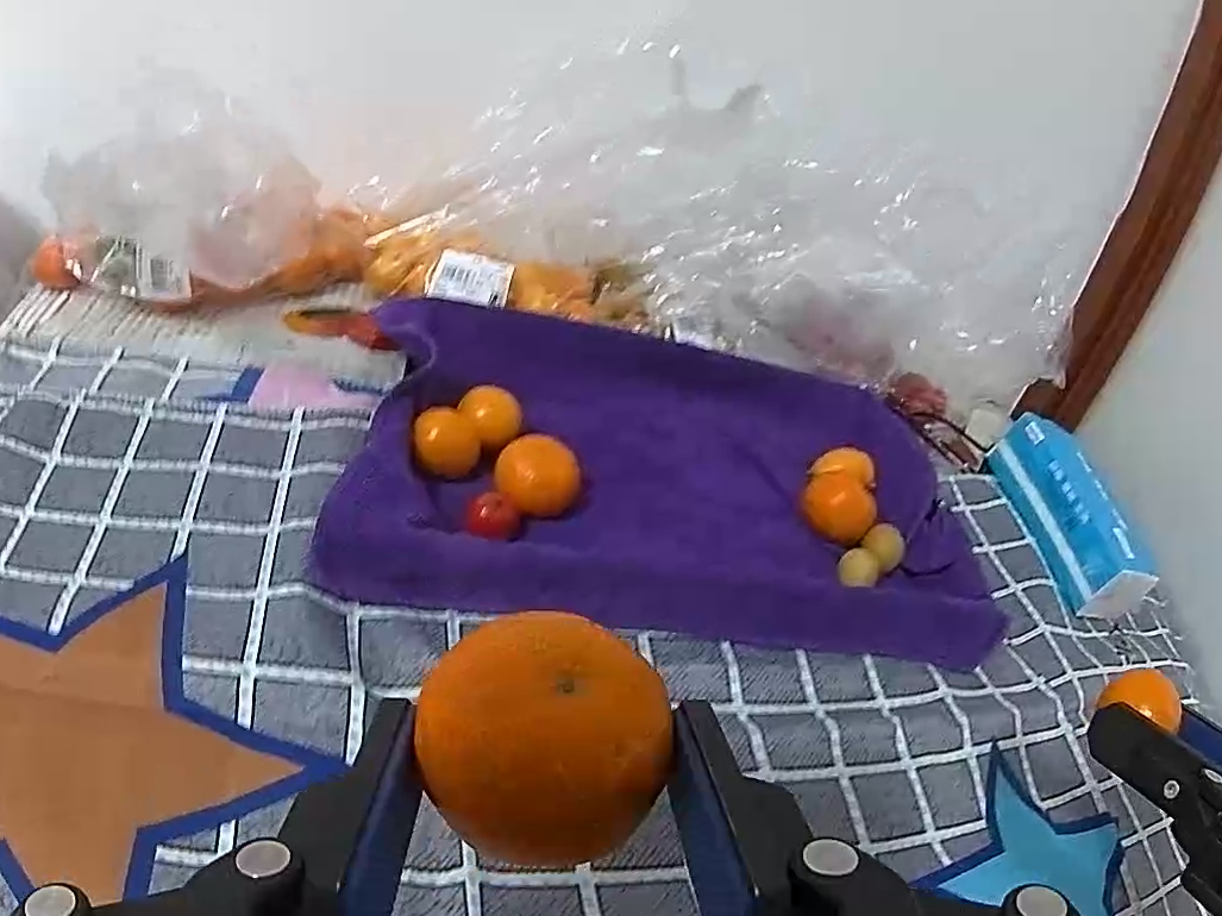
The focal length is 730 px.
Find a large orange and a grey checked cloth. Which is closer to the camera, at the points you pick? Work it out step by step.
Large orange: pixel (544, 735), depth ~ 10.2 cm
Grey checked cloth: pixel (105, 470), depth ~ 31.6 cm
Comparison: 10.2 < 31.6
Answer: large orange
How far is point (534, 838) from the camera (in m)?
0.104
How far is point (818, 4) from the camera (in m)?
0.429
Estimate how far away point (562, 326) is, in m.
0.446
